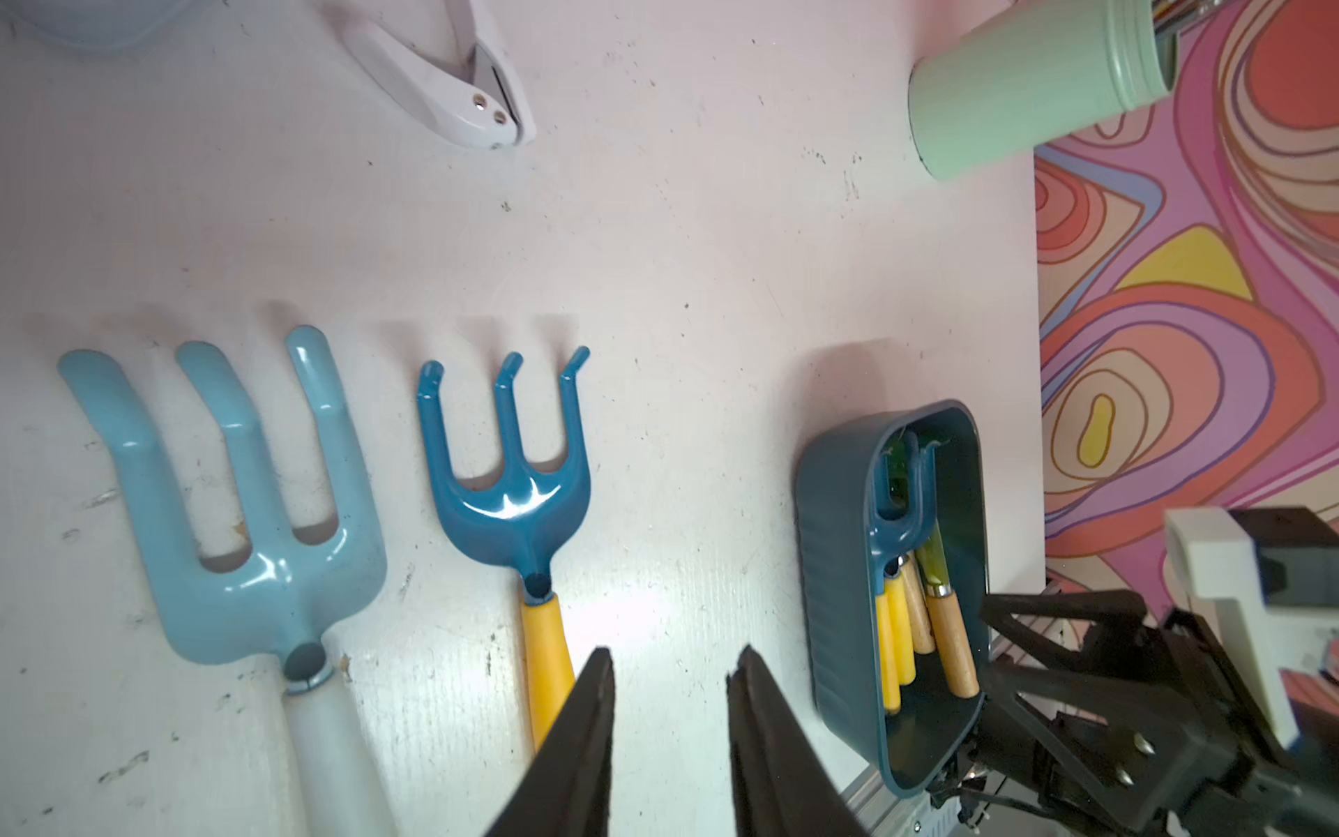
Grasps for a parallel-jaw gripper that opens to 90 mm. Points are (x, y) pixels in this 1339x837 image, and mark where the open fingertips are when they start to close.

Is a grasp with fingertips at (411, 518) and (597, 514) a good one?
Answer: Yes

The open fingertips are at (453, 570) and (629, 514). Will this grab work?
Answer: No

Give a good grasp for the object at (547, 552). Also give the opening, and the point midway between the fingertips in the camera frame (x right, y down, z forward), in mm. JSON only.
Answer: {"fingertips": [[412, 545], [605, 508]], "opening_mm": 89, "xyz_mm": [-72, 50, 221]}

